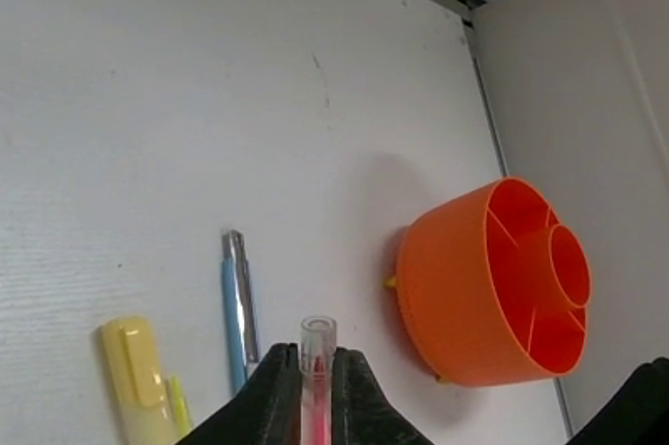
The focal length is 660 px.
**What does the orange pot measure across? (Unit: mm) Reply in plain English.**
I'd say 144 mm.

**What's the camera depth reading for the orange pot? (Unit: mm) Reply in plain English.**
Looks like 467 mm.

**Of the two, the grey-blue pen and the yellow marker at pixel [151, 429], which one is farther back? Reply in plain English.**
The grey-blue pen, I'd say.

